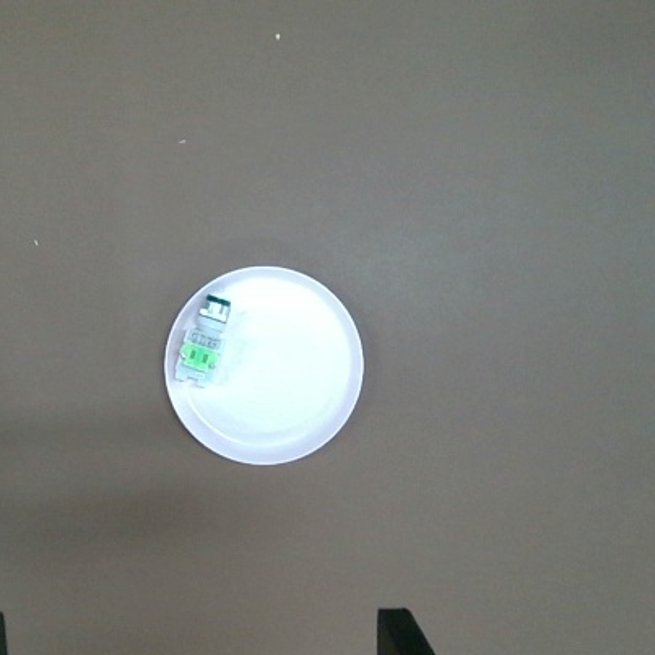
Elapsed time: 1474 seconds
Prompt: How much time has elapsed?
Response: 1474 seconds

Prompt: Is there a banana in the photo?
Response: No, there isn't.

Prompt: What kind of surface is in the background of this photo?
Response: A plain grey-brown surface

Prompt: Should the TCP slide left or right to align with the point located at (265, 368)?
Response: right

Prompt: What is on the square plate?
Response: The plate is round, and it holds a small clear and green plastic item.

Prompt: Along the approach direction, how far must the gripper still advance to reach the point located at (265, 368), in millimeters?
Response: 442 mm

